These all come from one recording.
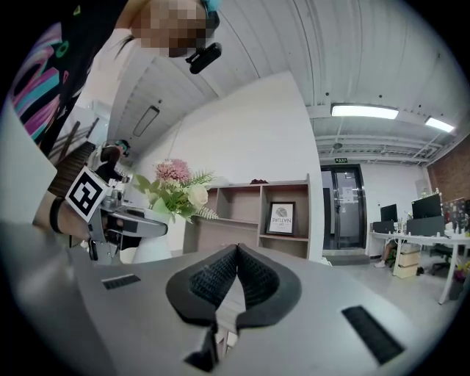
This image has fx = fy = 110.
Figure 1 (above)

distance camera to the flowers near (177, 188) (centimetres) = 18.4
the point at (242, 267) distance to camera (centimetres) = 9.1
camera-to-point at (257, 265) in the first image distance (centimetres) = 7.4
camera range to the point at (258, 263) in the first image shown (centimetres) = 7.3
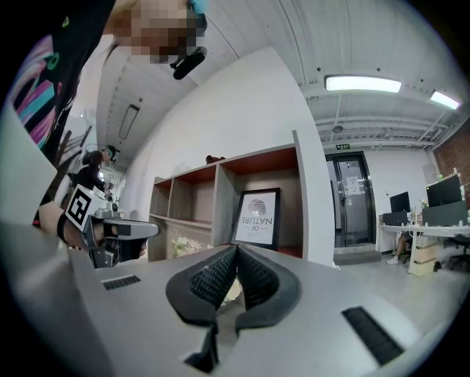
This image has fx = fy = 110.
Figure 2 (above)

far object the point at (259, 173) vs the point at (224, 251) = point at (259, 173)
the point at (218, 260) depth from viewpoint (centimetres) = 7.6
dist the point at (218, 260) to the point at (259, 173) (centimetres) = 31.8
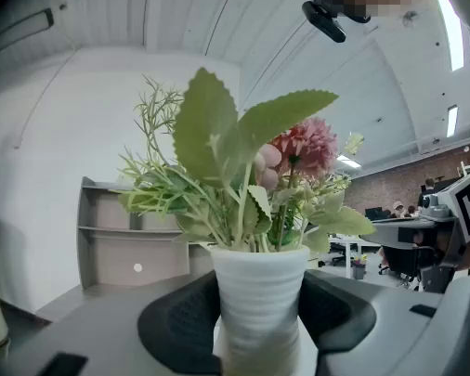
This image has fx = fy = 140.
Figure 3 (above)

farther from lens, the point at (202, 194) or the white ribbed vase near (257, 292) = point at (202, 194)
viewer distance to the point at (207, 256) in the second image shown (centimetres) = 8.0
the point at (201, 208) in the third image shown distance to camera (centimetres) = 8.1
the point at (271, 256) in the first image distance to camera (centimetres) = 7.9
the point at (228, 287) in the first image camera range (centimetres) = 8.2
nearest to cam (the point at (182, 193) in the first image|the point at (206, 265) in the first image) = point at (206, 265) in the first image
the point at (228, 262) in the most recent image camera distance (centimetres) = 6.2
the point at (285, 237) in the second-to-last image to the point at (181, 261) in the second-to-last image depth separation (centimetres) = 21.1
